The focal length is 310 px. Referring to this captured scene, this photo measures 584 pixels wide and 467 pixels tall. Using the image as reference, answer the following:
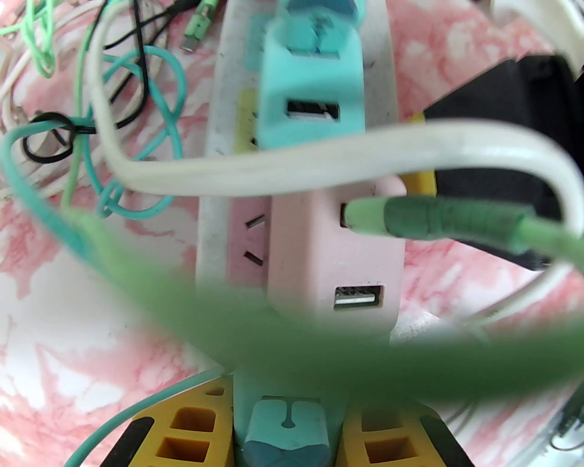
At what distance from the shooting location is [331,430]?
6.1 centimetres

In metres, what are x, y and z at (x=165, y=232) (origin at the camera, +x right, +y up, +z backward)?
(-0.055, 0.001, -0.138)

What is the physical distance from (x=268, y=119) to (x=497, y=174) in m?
0.059

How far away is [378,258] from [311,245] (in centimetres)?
1.6

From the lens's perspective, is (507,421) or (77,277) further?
(507,421)

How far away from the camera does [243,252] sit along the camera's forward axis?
0.110 metres

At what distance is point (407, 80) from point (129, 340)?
20.5cm

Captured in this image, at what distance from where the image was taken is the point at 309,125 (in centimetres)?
6.6

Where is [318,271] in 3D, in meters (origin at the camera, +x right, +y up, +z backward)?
(0.008, -0.008, -0.064)

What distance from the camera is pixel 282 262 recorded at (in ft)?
0.238

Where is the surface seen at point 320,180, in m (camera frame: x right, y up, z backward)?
(0.005, 0.008, -0.043)

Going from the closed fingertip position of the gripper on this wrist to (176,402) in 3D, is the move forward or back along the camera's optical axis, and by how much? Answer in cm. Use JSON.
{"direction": "back", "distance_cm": 2.3}

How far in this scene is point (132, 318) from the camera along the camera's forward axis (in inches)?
5.39

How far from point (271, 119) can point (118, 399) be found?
6.56 inches

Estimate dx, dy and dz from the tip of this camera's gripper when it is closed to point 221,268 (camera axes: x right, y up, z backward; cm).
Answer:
(-1.7, 3.4, -1.8)

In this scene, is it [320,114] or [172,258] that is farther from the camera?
[172,258]

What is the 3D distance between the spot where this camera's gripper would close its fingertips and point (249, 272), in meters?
0.038

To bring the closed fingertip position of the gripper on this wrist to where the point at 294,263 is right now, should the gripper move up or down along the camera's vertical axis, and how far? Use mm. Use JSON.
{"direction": "up", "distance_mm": 39}

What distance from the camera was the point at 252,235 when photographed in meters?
0.110

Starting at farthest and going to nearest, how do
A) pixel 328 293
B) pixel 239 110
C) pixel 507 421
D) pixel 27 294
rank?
pixel 507 421, pixel 27 294, pixel 239 110, pixel 328 293

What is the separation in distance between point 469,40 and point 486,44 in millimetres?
19

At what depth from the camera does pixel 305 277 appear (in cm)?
6.5

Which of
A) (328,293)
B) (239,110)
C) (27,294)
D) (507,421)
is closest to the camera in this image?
(328,293)

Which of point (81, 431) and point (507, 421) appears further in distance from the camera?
point (507, 421)

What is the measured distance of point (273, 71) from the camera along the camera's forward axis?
6.5 centimetres

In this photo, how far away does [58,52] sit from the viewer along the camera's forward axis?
12.7 centimetres

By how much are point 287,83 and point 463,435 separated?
246 millimetres
